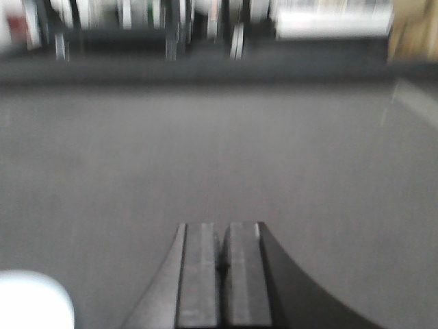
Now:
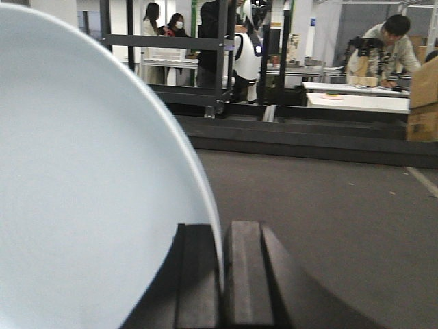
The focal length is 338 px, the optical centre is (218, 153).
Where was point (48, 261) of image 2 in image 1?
out of view
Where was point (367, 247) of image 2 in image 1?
[360, 192]
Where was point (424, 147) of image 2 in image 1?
[412, 67]
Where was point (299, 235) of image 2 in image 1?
[281, 186]
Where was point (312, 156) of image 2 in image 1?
[288, 89]
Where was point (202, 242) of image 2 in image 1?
on the gripper
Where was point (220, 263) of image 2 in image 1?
moved
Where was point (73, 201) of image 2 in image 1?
out of view
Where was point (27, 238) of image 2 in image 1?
out of view
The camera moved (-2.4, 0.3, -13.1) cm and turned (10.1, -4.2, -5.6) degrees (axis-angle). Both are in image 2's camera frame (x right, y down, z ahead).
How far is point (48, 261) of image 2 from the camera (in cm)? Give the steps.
Same point in image 1: out of view, so can't triangulate
Depth by eye ≈ 14.8 cm
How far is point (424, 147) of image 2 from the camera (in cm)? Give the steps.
Same point in image 1: (412, 67)
Lens distortion: small
With the camera's turn undone = (412, 67) rotated by (-10.1, 4.2, 5.6) degrees = (446, 147)
Parallax in x = 446 − 424 = 22 px
Pixels from centre = 446 − 218 = 228 px
Depth = (focal length × move right − pixels from centre × move ahead) ÷ parallax = (338 × (-2.4) − 228 × (-13.1)) ÷ 22 = (-811.2 − (-2986.8)) ÷ 22 = 2175.6 ÷ 22 = 98.9 cm
